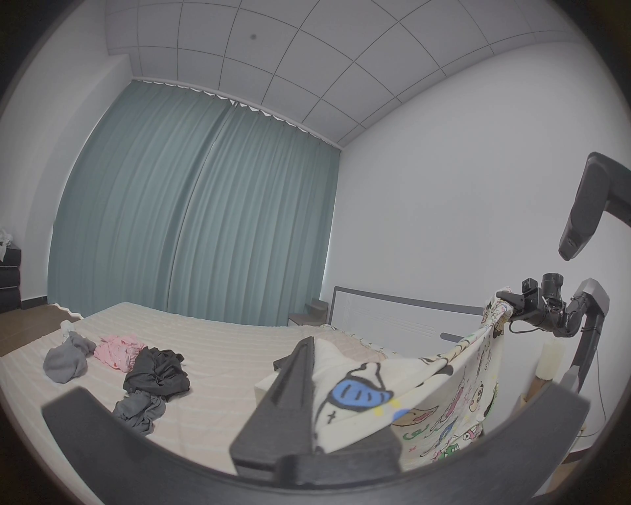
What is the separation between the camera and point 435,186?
1044mm

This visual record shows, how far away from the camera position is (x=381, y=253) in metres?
1.414

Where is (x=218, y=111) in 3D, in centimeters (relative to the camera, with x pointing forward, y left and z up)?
(152.3, 117.5, 171.3)

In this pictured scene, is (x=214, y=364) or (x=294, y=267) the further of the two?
(x=294, y=267)

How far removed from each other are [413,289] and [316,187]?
1707 millimetres

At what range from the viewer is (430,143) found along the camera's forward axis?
1.105 m

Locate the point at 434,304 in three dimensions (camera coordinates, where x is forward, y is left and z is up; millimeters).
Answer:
(886, -736, -317)

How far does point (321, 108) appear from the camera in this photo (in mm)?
1741

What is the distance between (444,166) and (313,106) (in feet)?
5.574

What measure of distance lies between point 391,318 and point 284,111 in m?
2.640

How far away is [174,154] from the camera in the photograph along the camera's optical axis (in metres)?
1.311

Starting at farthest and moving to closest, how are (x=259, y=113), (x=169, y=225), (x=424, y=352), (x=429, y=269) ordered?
(x=259, y=113) > (x=169, y=225) > (x=429, y=269) > (x=424, y=352)

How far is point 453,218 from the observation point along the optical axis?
89.7 centimetres

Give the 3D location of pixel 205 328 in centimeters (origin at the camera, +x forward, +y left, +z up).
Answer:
(104.9, 79.6, -55.5)

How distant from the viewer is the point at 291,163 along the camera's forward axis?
201.0 centimetres

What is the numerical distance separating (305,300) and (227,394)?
1581mm

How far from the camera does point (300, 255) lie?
2.030 meters

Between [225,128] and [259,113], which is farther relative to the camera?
[259,113]

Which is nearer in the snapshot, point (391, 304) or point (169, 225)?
point (391, 304)

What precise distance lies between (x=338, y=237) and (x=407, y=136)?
1.340m

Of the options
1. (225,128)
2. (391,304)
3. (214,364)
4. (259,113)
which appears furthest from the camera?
(259,113)

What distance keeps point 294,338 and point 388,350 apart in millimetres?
700

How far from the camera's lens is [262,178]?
1.822 m
